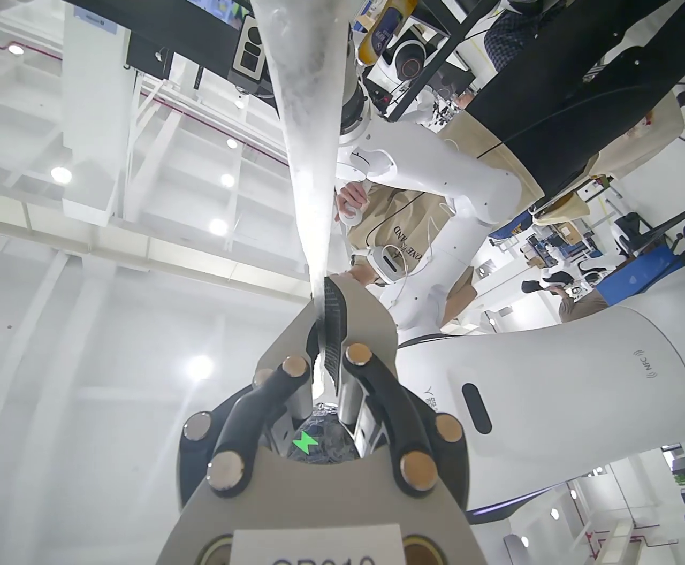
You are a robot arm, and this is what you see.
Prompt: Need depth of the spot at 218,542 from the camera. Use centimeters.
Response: 4.9

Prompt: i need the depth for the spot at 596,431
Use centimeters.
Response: 30.2

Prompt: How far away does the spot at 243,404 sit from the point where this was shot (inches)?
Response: 2.9

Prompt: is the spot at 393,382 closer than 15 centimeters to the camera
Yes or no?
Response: yes

